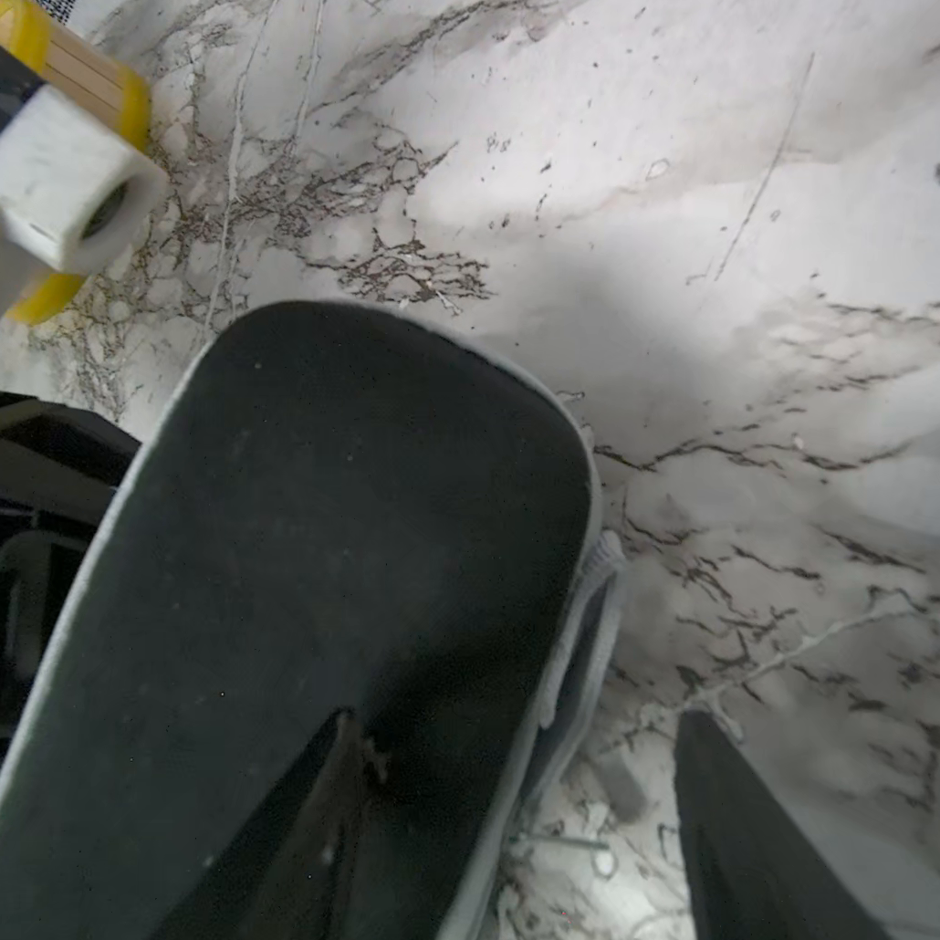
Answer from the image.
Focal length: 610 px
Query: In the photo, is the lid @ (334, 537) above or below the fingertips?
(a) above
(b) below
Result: a
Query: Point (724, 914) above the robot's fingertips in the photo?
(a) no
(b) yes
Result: a
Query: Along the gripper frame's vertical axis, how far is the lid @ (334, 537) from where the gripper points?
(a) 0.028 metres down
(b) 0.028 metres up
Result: b
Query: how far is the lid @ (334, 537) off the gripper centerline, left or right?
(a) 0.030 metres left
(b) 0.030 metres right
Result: a
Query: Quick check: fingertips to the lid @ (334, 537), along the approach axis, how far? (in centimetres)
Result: 1.3 centimetres
